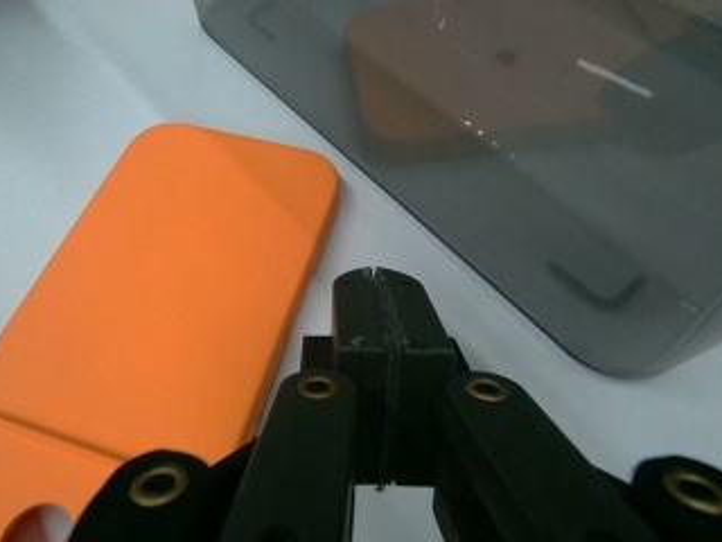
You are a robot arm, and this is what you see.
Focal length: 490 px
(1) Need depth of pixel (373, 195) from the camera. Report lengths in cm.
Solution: 16.9 centimeters
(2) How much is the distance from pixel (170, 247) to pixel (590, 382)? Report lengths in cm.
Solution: 12.6 centimeters
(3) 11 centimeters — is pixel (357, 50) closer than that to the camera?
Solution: No
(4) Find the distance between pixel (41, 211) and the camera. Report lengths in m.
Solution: 0.163 meters
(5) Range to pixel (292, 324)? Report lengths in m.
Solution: 0.140 meters
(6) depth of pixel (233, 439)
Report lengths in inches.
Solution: 4.6 inches
